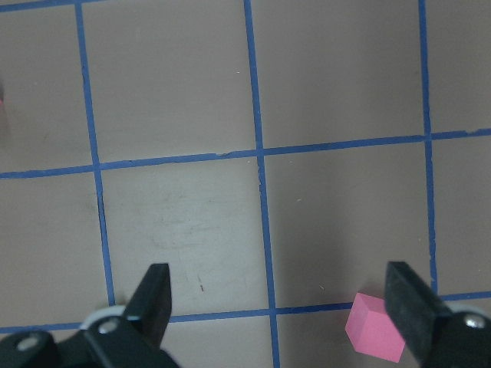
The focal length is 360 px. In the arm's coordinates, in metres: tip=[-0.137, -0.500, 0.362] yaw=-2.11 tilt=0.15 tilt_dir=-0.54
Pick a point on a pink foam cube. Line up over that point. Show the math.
Pink foam cube: at (374, 336)
Going straight down, the gripper lands at: (265, 195)
Error right in the picture ≈ 0.140 m
Error up in the picture ≈ -0.184 m
Picture right, in the arm's axes = (cos(yaw), sin(yaw)) = (cos(-2.11), sin(-2.11)) = (-0.513, -0.858)
Picture up, in the arm's axes = (-sin(yaw), cos(yaw)) = (0.858, -0.513)
Move = error right × picture right + error up × picture up = 0.140 × (-0.513, -0.858) + (-0.184) × (0.858, -0.513) = (-0.230, -0.026) m
Goal = tip + move = (-0.137, -0.500) + (-0.230, -0.026) = (-0.367, -0.526) m
Distance to move = √((-0.230)² + (-0.026)²) = 0.231 m
Lined up before the move (within 0.02 m)? 0.231 ≥ 0.02, so no
